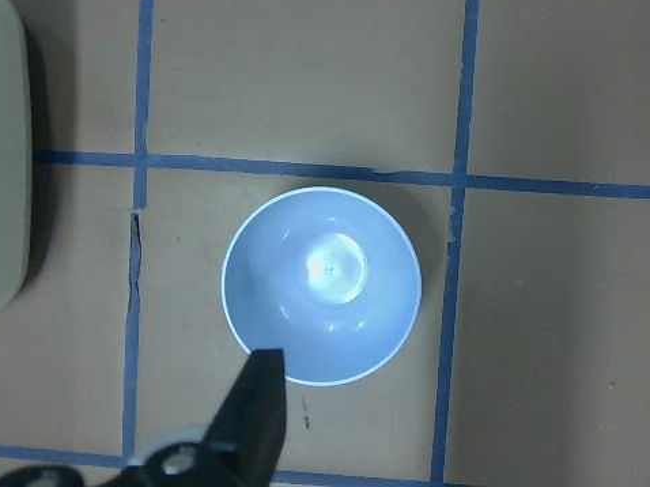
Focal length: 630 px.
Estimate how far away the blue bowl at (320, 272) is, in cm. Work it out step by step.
Physical span ≈ 13.5 cm
Edge pixels: (238, 230), (404, 338)
Span in pixels = √((404 - 238)² + (338 - 230)²) = 198 px
Depth = focal length × physical span / span in pixels = 630 × 13.5 / 198 = 43.0 cm
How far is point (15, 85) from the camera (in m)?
0.448
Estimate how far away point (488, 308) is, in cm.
48.1
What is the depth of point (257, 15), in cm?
47.2
